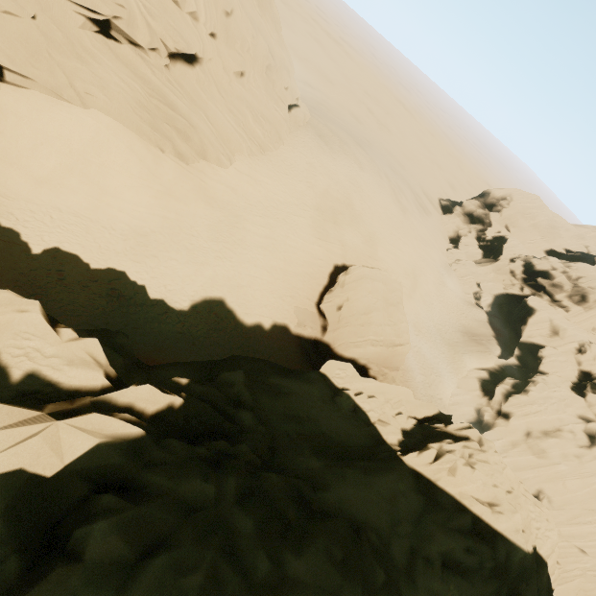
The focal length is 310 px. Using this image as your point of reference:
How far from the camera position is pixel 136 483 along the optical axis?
224 inches

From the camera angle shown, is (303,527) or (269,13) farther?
(269,13)

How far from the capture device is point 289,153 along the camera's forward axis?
3314cm

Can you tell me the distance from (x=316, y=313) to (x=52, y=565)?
2371cm

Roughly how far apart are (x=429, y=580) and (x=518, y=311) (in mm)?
47912

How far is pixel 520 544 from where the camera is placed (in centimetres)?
1155

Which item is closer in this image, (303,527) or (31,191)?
(303,527)

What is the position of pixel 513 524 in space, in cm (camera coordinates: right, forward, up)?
(846, 1193, -886)

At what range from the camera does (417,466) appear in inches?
515

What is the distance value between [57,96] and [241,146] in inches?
520

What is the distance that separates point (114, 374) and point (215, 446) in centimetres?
299

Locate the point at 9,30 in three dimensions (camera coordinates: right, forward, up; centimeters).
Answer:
(-1486, 1597, 1379)

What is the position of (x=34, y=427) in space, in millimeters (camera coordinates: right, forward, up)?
(-4112, 4841, -2020)

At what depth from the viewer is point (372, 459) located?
1273cm

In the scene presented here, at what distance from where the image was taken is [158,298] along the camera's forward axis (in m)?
20.4

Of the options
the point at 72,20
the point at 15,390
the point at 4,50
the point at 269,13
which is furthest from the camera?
the point at 269,13

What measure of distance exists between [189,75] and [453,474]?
30.3 metres

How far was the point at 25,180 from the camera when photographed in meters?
18.0

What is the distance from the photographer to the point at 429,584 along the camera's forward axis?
31.9ft

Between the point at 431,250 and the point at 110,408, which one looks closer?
the point at 110,408

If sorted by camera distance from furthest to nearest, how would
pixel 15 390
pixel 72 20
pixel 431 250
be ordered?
pixel 431 250 > pixel 72 20 > pixel 15 390

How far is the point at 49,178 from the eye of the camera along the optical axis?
18.7m

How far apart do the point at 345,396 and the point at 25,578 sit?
12279mm
